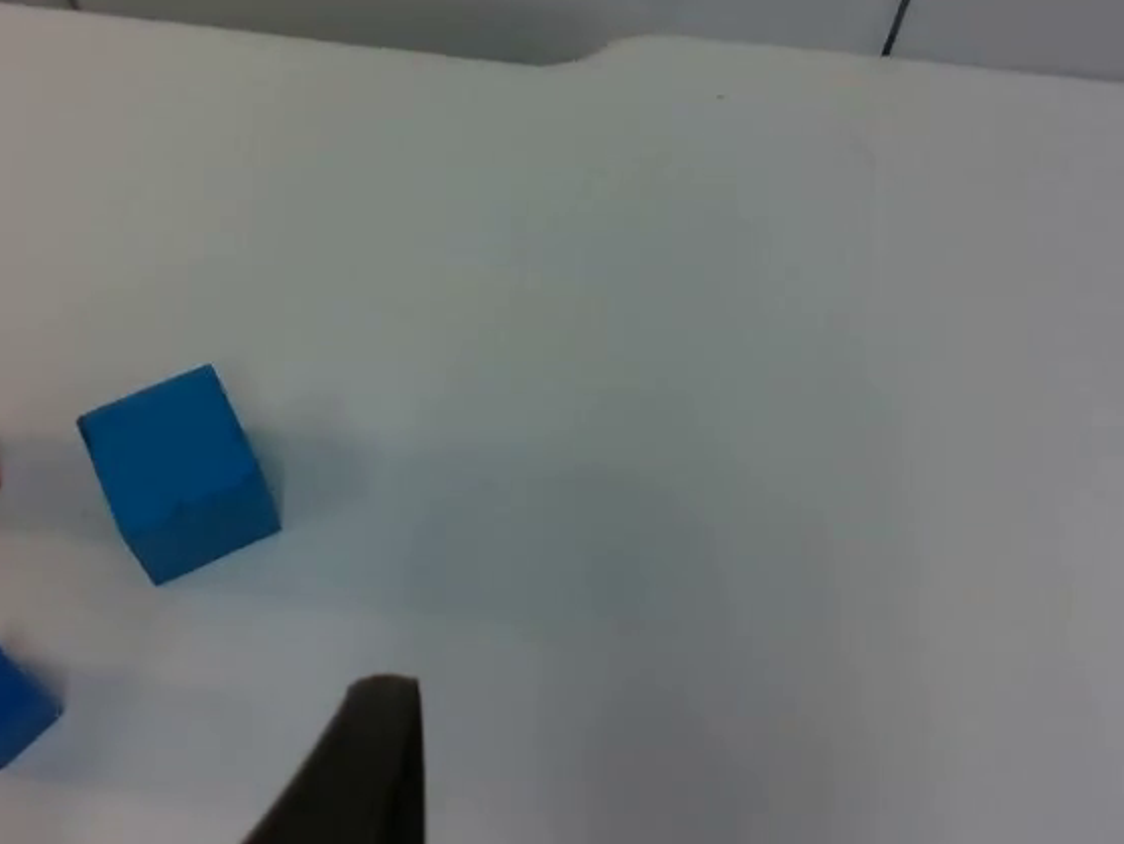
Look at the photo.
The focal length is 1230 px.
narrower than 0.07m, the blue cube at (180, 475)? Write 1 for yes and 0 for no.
1
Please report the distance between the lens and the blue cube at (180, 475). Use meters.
0.415
